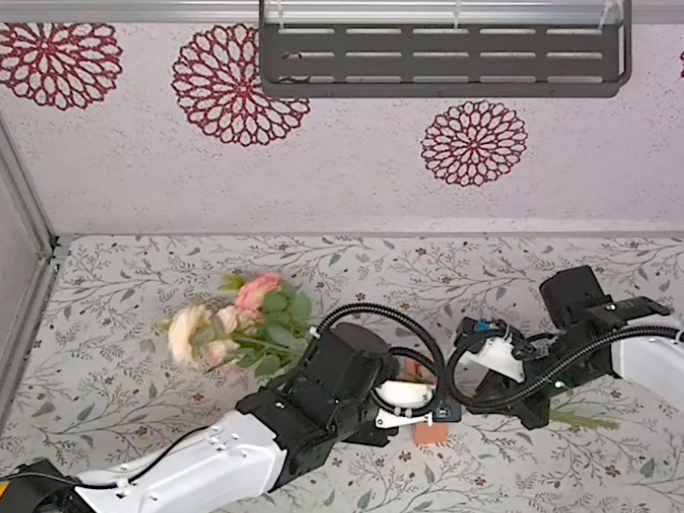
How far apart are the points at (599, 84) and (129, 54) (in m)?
0.65
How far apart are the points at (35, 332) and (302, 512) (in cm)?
53.2
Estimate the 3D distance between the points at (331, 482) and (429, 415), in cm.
26.6
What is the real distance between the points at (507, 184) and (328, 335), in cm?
66.1
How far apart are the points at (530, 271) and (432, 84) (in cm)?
39.5
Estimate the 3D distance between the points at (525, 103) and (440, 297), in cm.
32.8
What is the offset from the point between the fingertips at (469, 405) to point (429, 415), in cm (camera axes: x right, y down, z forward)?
-7.1, -1.3, -17.5
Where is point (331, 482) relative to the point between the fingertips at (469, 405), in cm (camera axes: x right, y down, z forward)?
-17.9, 10.9, 3.4
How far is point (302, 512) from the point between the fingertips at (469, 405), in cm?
25.7
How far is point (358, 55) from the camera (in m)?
0.95
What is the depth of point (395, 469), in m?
0.96
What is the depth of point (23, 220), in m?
1.21
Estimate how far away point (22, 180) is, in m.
1.16
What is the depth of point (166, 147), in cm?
113.4
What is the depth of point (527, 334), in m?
0.84
